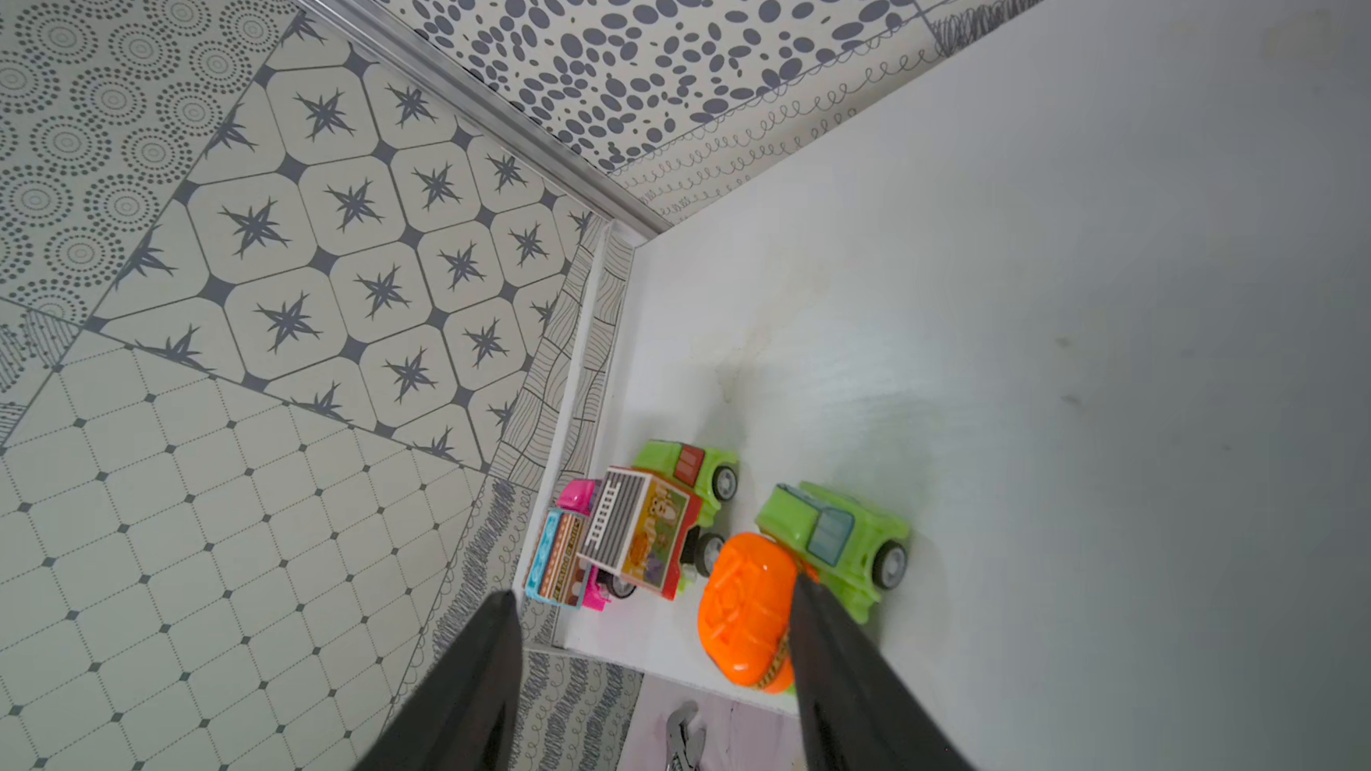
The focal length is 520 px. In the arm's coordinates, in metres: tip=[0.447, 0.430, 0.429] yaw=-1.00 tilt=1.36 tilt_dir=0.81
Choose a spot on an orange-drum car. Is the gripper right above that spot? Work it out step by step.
Orange-drum car: pixel (751, 611)
Where the gripper would land: (780, 658)
Gap right in the image: about -0.004 m
Gap up in the image: about 0.009 m
Image right, in the arm's axes = (cos(yaw), sin(yaw)) = (cos(-1.00), sin(-1.00)) = (0.540, -0.841)
Image up, in the arm's axes = (-sin(yaw), cos(yaw)) = (0.841, 0.540)
Move = gap right * image right + gap up * image up = -0.004 * (0.540, -0.841) + 0.009 * (0.841, 0.540) = (0.005, 0.008) m
Target = tip + move = (0.447, 0.430) + (0.005, 0.008) = (0.452, 0.438) m
Distance to move = sqrt(0.005^2 + 0.008^2) = 0.009 m
Lined up (within 0.02 m)? 0.009 < 0.02, so yes
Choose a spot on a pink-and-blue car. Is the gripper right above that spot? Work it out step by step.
Pink-and-blue car: pixel (561, 568)
Where the gripper would land: (780, 658)
Gap right in the image: about -0.087 m
Gap up in the image: about 0.042 m
Image right, in the arm's axes = (cos(yaw), sin(yaw)) = (cos(-1.00), sin(-1.00)) = (0.540, -0.841)
Image up, in the arm's axes = (-sin(yaw), cos(yaw)) = (0.841, 0.540)
Move = gap right * image right + gap up * image up = -0.087 * (0.540, -0.841) + 0.042 * (0.841, 0.540) = (-0.012, 0.096) m
Target = tip + move = (0.447, 0.430) + (-0.012, 0.096) = (0.435, 0.526) m
Distance to move = sqrt((-0.012)^2 + 0.096^2) = 0.097 m
Lined up (within 0.02 m)? 0.097 >= 0.02, so no
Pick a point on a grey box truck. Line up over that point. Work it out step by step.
Grey box truck: pixel (637, 538)
Where the gripper would land: (780, 658)
Gap right in the image: about -0.041 m
Gap up in the image: about 0.036 m
Image right, in the arm's axes = (cos(yaw), sin(yaw)) = (cos(-1.00), sin(-1.00)) = (0.540, -0.841)
Image up, in the arm's axes = (-sin(yaw), cos(yaw)) = (0.841, 0.540)
Move = gap right * image right + gap up * image up = -0.041 * (0.540, -0.841) + 0.036 * (0.841, 0.540) = (0.008, 0.054) m
Target = tip + move = (0.447, 0.430) + (0.008, 0.054) = (0.455, 0.484) m
Distance to move = sqrt(0.008^2 + 0.054^2) = 0.055 m
Lined up before moving (within 0.02 m)? 0.055 >= 0.02, so no
